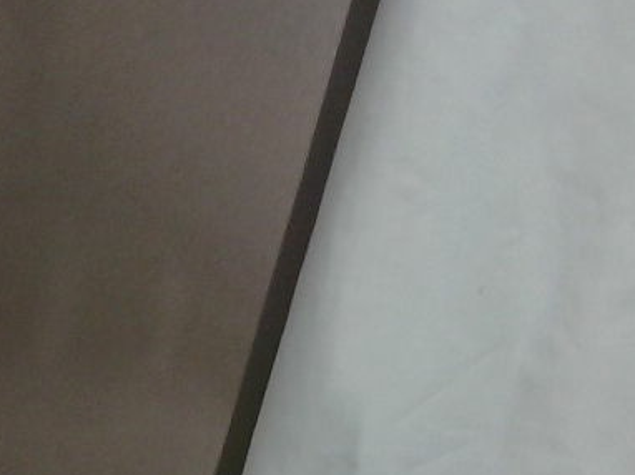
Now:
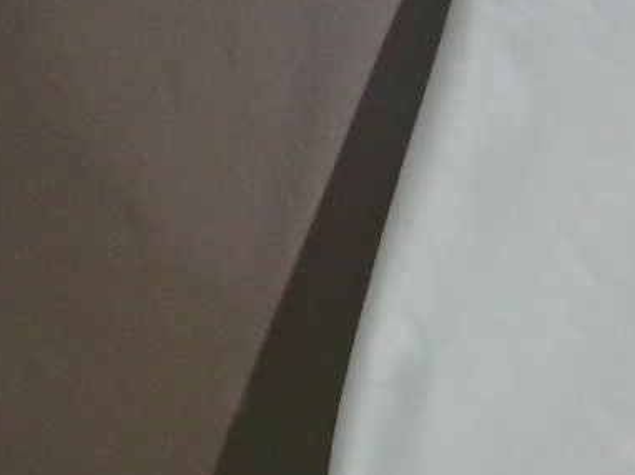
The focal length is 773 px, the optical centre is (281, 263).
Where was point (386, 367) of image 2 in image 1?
out of view
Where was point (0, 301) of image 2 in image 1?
out of view
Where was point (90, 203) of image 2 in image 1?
out of view
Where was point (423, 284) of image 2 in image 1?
out of view
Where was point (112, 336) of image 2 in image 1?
out of view
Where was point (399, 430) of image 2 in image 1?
out of view
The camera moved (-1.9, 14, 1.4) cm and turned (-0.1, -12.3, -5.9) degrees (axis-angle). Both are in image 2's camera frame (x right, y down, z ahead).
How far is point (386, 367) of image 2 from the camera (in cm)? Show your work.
In image 1: out of view, so can't triangulate
Estimated depth: about 17.0 cm
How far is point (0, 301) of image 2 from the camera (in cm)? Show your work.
In image 1: out of view, so can't triangulate
Estimated depth: about 16.2 cm
